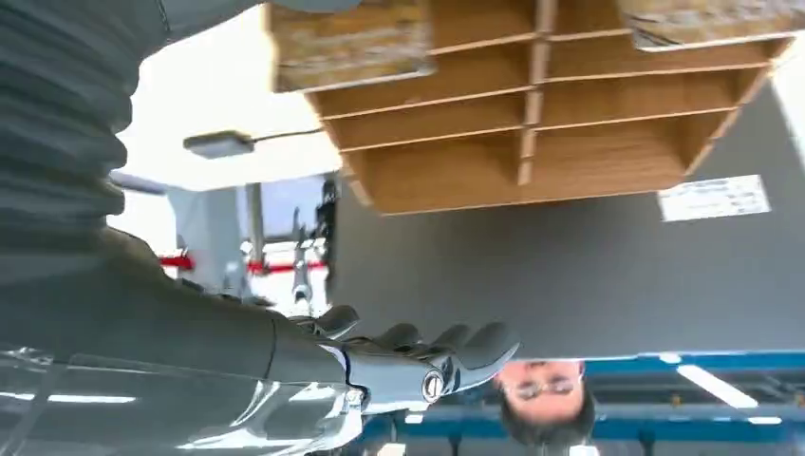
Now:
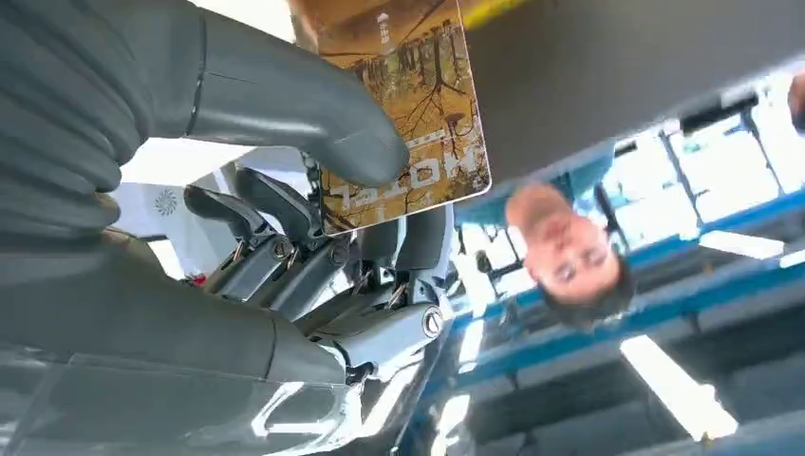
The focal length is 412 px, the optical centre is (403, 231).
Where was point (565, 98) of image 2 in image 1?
[561, 294]
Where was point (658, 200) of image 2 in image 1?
hidden
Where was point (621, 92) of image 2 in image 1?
[614, 310]
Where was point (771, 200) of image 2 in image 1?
[756, 355]
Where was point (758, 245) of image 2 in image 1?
[733, 395]
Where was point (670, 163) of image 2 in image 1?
hidden
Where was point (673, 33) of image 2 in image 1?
[678, 273]
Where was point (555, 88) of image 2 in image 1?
[555, 281]
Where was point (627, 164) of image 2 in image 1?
hidden
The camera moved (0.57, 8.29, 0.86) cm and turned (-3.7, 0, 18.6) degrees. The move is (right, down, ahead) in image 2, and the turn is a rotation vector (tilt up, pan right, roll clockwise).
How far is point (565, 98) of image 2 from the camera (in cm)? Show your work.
Match in image 1: (561, 294)
Lens distortion: small
Without the rotation = (561, 294) rotated by (3.7, 0, -18.6) degrees = (568, 214)
Disparity in y = 214 - 98 = 116 px
Pixels from centre = 214 - 231 = -17 px
Depth = (focal length * move down - pixels from centre * move ahead) / disparity = (412 * 8.29 - (-17) * 0.86) / 116 = (3415.48 - (-14.62)) / 116 = 3430.1 / 116 = 29.6 cm
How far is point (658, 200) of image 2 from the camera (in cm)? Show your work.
Match in image 1: hidden, so can't triangulate
Estimated depth: about 371.9 cm
